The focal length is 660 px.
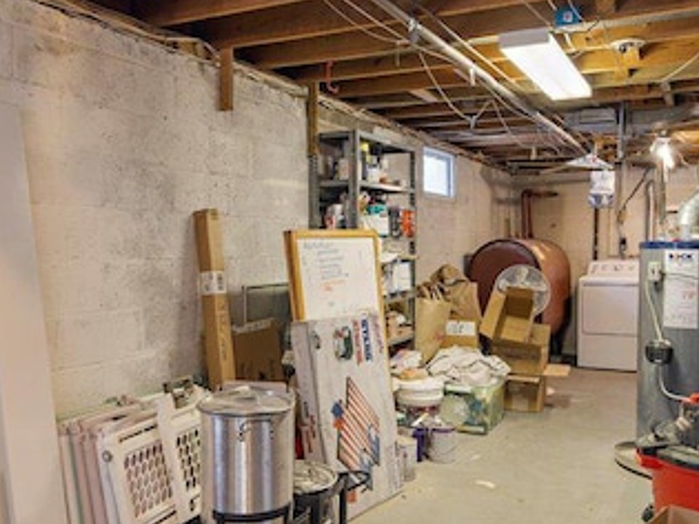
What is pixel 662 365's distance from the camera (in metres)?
4.17

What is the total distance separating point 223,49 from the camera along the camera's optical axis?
11.2 ft

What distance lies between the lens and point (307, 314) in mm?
3307

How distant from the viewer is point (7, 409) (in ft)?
7.21

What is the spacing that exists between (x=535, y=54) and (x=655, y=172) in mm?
4959

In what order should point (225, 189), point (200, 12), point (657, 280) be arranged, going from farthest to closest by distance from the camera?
point (657, 280) > point (225, 189) > point (200, 12)

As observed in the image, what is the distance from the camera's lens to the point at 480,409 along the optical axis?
4.51m

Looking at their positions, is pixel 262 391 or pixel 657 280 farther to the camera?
pixel 657 280

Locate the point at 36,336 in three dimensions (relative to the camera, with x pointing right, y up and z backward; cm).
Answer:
(-112, -27, -232)

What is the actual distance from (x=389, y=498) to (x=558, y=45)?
232cm

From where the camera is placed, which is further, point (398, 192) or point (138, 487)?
point (398, 192)

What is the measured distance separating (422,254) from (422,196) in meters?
0.54

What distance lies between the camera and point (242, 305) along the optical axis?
3.61 metres

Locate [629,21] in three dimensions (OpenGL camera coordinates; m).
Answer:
(1.24, 1.07, -2.99)

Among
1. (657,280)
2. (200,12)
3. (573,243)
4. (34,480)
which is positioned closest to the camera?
(34,480)

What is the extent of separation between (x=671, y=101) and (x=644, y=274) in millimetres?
1511

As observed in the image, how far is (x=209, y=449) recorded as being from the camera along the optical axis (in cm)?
215

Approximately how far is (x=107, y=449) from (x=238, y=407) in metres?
0.51

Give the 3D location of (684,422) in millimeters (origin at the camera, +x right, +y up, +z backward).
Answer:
(1451, -700, -2914)

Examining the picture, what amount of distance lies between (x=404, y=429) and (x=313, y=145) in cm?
186

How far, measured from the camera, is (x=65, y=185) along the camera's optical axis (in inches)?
102

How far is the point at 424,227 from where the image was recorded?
20.4ft

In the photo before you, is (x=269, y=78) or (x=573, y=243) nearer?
(x=269, y=78)
